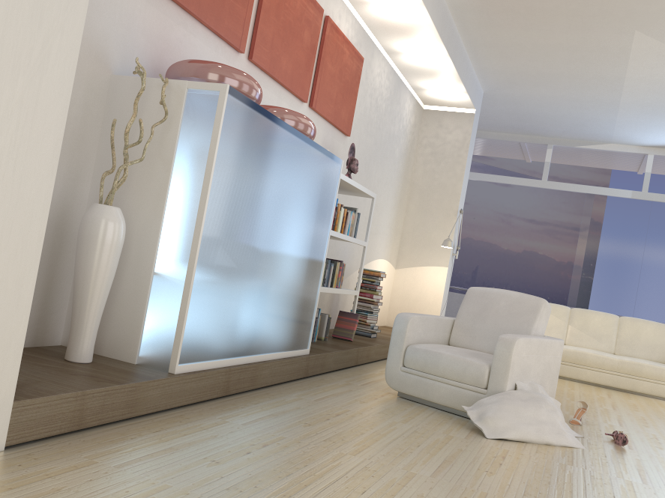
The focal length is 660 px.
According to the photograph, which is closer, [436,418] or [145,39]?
[145,39]

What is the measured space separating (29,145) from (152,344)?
134 centimetres

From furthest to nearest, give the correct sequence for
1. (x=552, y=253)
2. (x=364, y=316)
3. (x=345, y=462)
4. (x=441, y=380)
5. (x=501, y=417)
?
(x=552, y=253), (x=364, y=316), (x=441, y=380), (x=501, y=417), (x=345, y=462)

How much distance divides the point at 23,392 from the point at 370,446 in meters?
1.51

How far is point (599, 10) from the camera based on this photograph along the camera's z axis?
6.14 m

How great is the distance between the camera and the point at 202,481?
2.23 metres

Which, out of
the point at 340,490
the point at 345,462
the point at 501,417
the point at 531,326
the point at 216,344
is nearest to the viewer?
the point at 340,490

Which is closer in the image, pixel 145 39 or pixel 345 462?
pixel 345 462

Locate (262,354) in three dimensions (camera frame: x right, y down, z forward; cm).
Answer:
(-42, 63, 398)

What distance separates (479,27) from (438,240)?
2901 mm

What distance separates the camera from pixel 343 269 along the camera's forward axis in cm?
594

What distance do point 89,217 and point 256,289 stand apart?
3.58 ft

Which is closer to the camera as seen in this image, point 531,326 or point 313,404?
point 313,404

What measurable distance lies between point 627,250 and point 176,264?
29.7ft

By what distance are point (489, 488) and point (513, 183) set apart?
354 inches

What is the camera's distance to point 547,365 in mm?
4458

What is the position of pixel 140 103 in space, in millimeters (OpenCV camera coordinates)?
(-953, -722, 3331)

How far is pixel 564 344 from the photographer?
27.0ft

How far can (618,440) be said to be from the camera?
4183 millimetres

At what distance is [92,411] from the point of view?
2576 millimetres

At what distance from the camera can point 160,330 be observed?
318 centimetres

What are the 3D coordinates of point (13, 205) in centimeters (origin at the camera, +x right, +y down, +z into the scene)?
(-99, -13, 208)

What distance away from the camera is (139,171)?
3296mm
